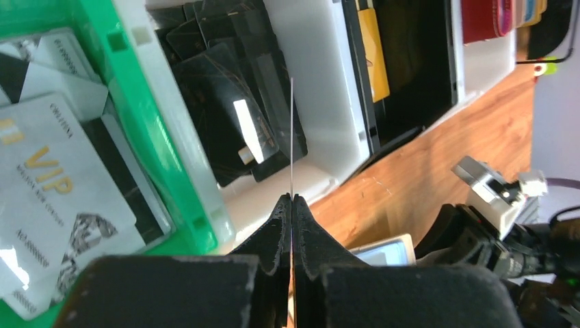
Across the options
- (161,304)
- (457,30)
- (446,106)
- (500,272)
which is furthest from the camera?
(500,272)

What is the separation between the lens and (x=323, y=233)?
0.315 ft

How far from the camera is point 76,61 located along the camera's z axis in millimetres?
160

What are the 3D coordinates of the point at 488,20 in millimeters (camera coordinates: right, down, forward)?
(157, -120, 238)

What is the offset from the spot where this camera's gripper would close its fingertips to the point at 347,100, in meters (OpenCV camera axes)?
(0.036, -0.061, 0.046)

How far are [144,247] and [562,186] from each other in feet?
2.66

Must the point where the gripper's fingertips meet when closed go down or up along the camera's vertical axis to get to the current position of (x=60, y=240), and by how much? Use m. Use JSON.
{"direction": "down", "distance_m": 0.024}

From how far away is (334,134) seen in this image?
22.1 cm

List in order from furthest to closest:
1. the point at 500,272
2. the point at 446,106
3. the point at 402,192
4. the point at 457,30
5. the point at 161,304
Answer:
1. the point at 402,192
2. the point at 500,272
3. the point at 446,106
4. the point at 457,30
5. the point at 161,304

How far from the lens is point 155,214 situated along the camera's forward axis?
194 mm

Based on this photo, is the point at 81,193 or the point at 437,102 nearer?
the point at 81,193

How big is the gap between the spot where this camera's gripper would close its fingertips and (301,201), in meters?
0.02

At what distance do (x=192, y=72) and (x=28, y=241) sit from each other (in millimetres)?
130

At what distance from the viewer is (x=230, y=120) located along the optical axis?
0.20 meters

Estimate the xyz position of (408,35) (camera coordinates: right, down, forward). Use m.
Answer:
(0.105, -0.123, 0.273)

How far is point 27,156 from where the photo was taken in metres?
0.15

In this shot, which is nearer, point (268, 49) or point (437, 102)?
point (268, 49)

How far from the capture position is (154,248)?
19.4 centimetres

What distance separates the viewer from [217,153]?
0.20m

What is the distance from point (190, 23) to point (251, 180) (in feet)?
0.37

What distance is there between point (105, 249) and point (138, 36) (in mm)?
130

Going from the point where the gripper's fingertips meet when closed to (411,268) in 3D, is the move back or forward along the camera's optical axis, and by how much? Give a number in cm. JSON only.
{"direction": "back", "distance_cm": 11.5}

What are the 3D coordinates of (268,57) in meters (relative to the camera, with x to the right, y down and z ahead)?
(-0.020, -0.080, 0.215)

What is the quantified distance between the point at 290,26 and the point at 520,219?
68.9 centimetres

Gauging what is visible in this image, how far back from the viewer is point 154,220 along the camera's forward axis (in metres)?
0.19

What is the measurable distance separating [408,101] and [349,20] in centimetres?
14.9
